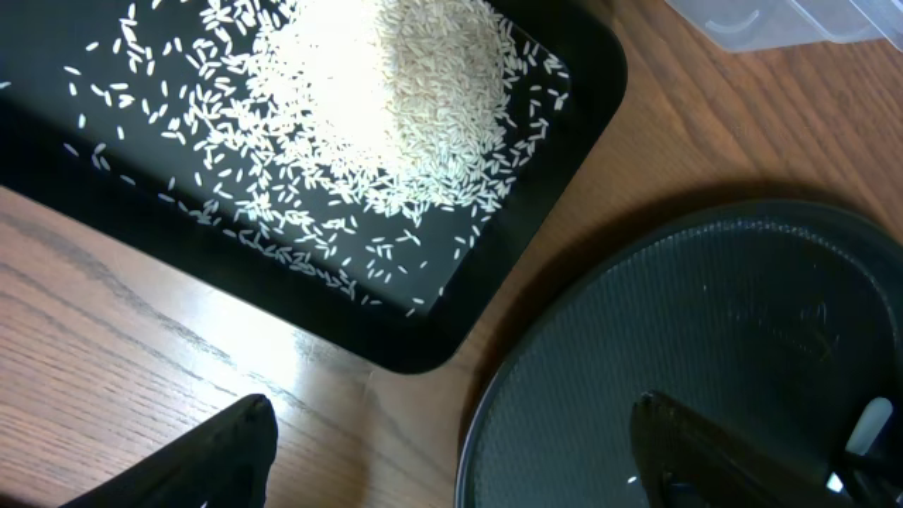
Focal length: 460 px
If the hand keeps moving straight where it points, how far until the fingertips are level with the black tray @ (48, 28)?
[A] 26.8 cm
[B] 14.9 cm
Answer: B
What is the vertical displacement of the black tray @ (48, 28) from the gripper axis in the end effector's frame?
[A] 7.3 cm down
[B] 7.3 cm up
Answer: B
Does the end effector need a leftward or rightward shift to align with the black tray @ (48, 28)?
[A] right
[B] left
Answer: B
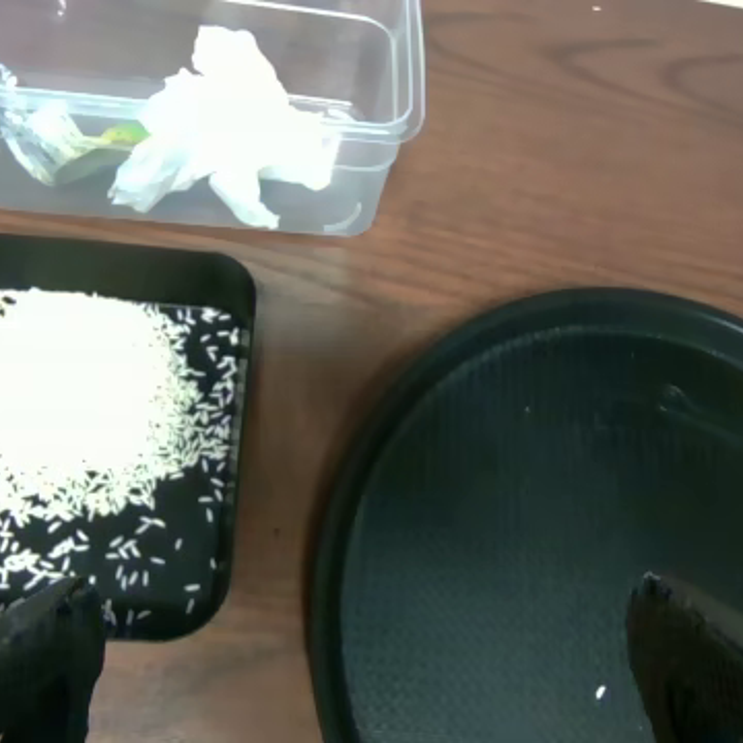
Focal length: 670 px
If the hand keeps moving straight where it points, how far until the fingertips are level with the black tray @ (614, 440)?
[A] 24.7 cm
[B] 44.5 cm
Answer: A
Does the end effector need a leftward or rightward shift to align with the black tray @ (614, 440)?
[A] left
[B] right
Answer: B
